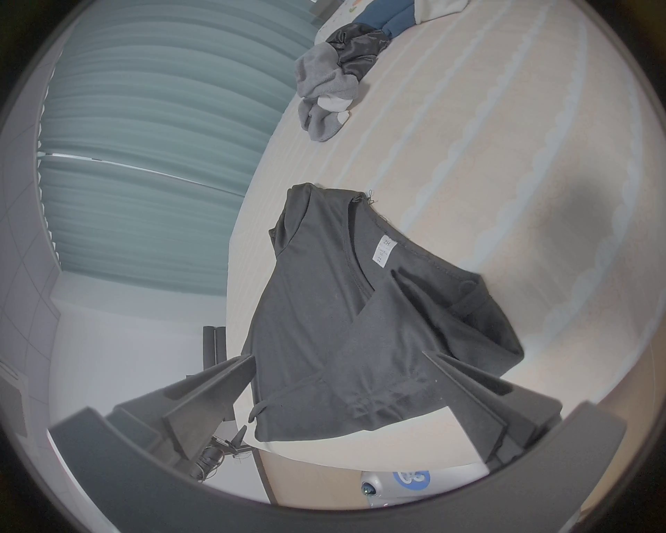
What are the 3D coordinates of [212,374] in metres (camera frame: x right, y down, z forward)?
(-0.052, 0.046, 0.062)

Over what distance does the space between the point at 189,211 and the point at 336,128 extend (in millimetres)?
1803

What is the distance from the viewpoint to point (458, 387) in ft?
0.176

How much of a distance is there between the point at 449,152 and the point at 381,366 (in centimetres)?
22.6

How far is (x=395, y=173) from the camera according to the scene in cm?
19.2

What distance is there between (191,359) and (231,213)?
1.877 metres

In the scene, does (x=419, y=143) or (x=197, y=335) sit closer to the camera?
(x=419, y=143)

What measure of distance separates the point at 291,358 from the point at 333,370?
13.0 centimetres

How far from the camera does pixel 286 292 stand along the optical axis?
0.355 metres

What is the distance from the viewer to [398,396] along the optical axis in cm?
14.3

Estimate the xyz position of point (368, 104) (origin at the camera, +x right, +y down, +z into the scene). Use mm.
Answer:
(64, -291, 250)

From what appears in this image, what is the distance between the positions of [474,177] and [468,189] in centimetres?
1.3

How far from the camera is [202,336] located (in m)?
2.023

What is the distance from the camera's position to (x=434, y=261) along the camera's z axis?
0.476 feet

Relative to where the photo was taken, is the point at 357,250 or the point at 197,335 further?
the point at 197,335

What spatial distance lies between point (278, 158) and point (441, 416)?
0.871 meters

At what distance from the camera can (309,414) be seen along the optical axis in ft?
0.810

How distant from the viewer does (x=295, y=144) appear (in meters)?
0.515

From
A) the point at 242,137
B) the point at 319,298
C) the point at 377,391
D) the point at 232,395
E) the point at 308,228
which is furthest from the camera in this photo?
the point at 242,137

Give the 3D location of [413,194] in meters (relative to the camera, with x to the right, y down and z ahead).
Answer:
(0.086, -0.076, 0.172)

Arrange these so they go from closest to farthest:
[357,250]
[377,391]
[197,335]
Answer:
[377,391] < [357,250] < [197,335]

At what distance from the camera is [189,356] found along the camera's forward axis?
5.726ft

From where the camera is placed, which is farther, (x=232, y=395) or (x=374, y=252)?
(x=374, y=252)
